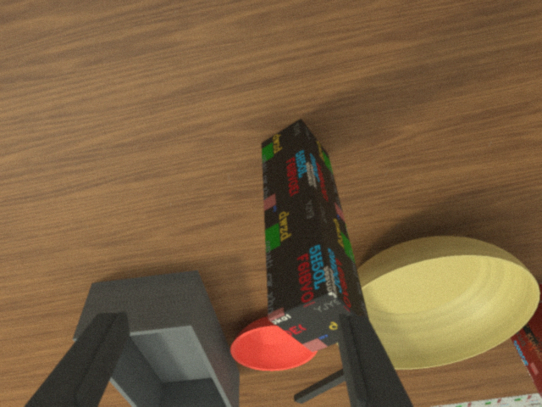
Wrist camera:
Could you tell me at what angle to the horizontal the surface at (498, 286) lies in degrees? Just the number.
46

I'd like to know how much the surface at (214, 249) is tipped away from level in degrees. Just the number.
0

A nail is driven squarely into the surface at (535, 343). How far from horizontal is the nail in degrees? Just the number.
0

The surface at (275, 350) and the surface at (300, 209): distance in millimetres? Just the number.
277

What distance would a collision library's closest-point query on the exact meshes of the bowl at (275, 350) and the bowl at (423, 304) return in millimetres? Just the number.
32

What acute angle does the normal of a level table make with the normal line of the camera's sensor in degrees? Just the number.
42

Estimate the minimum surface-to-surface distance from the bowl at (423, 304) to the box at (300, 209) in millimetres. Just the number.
80

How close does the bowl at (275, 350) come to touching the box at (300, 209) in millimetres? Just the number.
156

